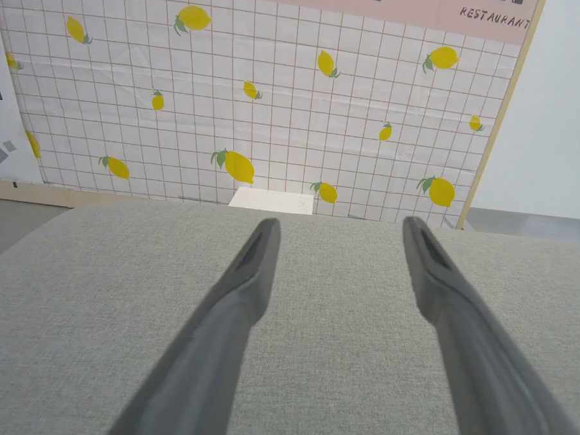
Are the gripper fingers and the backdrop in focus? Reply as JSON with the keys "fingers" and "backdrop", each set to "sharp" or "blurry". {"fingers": "blurry", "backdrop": "sharp"}
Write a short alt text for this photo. Two grey gripper fingers reach over a plain grey surface toward a white grid backdrop printed with lemons.
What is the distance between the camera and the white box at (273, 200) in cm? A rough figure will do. 88 centimetres.
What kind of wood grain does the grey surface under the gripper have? The grey surface has no wood grain; it has a fine speckled texture.
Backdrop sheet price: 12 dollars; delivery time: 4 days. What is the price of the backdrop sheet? 12 dollars
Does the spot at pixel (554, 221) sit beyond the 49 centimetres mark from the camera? Yes.
